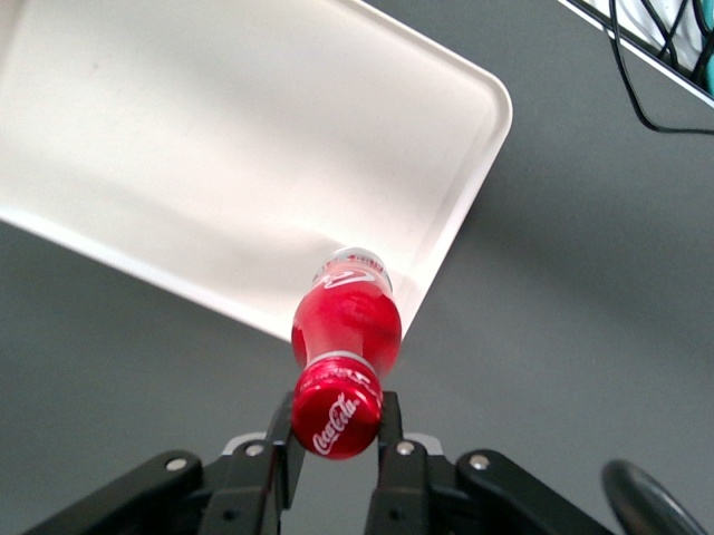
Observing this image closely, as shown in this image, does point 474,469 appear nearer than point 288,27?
Yes

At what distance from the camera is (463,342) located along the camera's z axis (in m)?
0.384

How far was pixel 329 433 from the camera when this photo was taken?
125 millimetres

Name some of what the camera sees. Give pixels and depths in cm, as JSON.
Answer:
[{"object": "tray", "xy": [222, 144], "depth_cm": 33.3}, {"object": "bottle", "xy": [346, 323], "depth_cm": 16.4}]

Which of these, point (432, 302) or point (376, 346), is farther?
point (432, 302)

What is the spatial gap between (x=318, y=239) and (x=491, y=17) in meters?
0.224

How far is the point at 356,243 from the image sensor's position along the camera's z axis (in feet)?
1.169

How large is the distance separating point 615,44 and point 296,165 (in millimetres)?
279

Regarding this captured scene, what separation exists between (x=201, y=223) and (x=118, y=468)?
9.05 inches

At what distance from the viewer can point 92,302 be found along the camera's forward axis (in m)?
0.346

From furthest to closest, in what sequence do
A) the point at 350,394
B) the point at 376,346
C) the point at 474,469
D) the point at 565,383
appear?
the point at 565,383, the point at 376,346, the point at 350,394, the point at 474,469

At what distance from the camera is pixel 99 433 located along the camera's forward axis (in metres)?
0.365

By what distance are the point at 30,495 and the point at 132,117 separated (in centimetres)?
33.4

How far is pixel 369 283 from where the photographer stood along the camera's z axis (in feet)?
0.600

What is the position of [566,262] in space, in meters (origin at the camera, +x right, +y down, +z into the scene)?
(0.181, -0.005, 0.380)

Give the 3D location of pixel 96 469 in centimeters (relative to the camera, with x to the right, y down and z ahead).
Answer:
(-23.1, 17.6, 37.1)

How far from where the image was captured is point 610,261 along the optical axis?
38.5cm

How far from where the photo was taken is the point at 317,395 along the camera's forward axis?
124 mm
